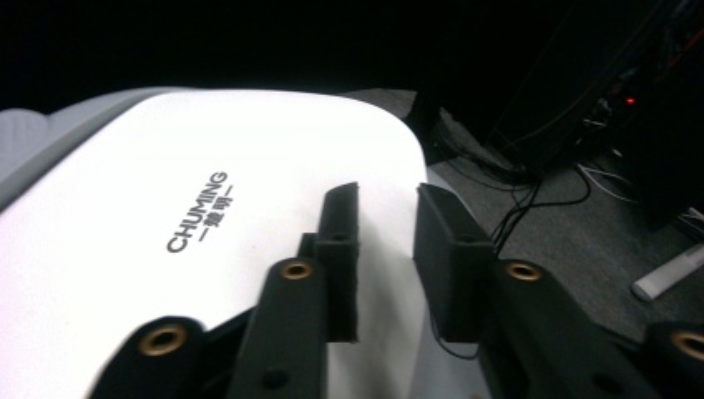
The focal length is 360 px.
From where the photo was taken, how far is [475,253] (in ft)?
0.247

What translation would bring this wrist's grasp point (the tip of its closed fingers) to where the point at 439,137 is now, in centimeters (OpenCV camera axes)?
(36.5, -26.9, 142.5)

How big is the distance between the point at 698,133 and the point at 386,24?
115.0cm

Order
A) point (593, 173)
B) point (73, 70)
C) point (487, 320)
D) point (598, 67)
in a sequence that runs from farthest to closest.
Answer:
point (593, 173) → point (598, 67) → point (73, 70) → point (487, 320)

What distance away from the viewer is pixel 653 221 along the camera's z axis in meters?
1.329

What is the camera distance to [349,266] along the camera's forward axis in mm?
78

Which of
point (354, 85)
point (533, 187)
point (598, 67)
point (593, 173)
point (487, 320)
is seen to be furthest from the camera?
point (593, 173)

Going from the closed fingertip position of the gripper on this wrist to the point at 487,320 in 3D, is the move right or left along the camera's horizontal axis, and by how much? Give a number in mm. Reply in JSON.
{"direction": "right", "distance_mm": 19}

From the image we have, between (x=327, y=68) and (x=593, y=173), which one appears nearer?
(x=327, y=68)

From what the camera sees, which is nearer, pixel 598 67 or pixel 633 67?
pixel 598 67

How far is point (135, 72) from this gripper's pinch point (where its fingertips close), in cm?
114.3

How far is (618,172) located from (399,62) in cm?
121.5

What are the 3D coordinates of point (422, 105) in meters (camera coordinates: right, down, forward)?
(0.280, -0.367, 1.422)

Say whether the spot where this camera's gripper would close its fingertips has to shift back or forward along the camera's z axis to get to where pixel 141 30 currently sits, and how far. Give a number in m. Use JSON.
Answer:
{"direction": "forward", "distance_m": 0.814}

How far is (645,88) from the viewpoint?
4.996 ft

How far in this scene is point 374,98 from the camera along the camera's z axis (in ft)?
5.305

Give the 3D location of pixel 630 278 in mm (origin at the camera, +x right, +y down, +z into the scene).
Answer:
(1016, 290, 1304)

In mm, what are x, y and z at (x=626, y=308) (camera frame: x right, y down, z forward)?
(933, 371, 1212)

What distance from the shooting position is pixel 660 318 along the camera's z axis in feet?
3.973

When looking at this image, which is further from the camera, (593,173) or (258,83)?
(593,173)

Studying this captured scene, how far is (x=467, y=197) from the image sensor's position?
142.7 cm

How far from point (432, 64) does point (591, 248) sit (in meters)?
0.925

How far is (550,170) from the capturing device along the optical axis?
62.79 inches

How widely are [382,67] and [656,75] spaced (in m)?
1.141

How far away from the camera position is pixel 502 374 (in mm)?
65

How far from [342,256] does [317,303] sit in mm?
16

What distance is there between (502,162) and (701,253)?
787 millimetres
